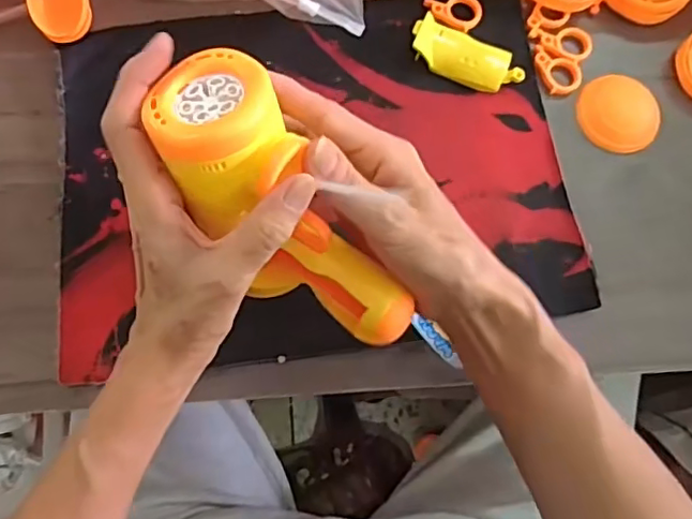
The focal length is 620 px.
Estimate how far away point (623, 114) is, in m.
0.409
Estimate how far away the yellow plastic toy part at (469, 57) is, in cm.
41.2
